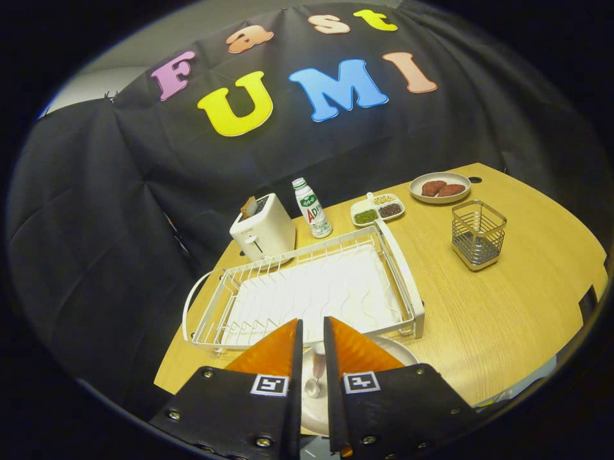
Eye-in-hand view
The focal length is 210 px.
Question: Report the depth value at point (424, 217). I need it in centimetres. Leave out the unit.
Answer: 46.7

Question: point (185, 154) vs the dish rack located at (307, 291), which is further away
Answer: point (185, 154)

Question: How far does the camera sit from point (190, 126), in centimetres? Leave out the unit.
Answer: 71.4

Question: In terms of depth, which comes first from the camera: point (164, 223) or point (352, 149)?
Answer: point (352, 149)

Question: Depth of point (346, 252) from the viewer, in centimetres? Leave out the unit.
Answer: 48.8

Question: Point (185, 154) is how far from the dish rack located at (307, 291), in centimetres? Leave out the unit.
Answer: 84.7

Question: Estimate how far from the lens point (166, 115) is. I need it in centimetres. Leave out the unit.
Answer: 66.7

Question: How far is point (166, 115) away from point (164, 223), in centimetres? Leave out the unit.
Answer: 62.9

